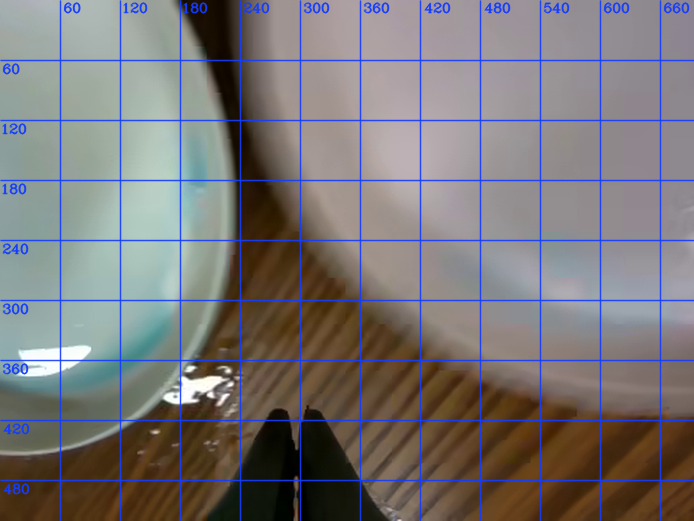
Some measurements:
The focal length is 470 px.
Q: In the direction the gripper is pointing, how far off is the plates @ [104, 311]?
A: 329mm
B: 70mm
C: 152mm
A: B: 70mm
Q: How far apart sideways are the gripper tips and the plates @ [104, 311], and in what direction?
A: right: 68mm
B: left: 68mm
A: B: left: 68mm
